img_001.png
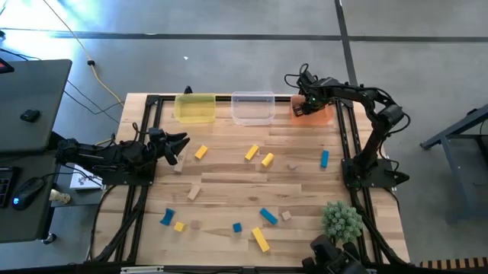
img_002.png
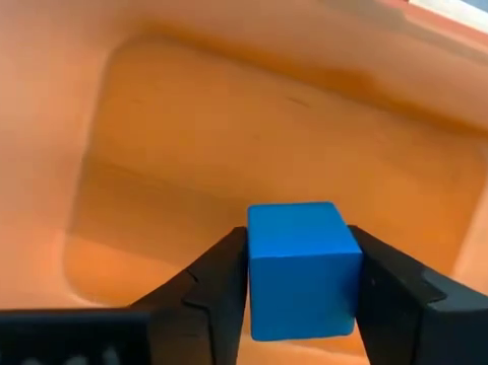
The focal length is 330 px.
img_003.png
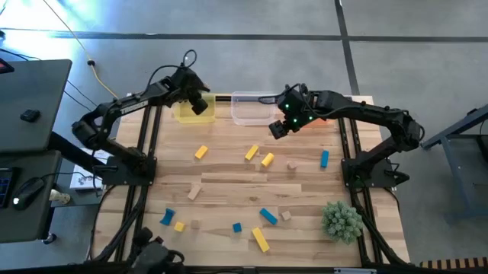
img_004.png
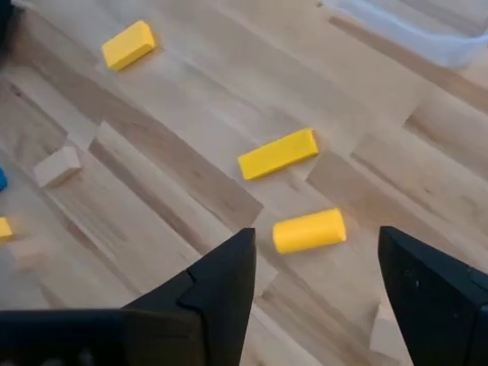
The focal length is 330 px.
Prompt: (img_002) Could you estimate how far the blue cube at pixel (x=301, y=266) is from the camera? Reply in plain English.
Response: That's 84 mm.

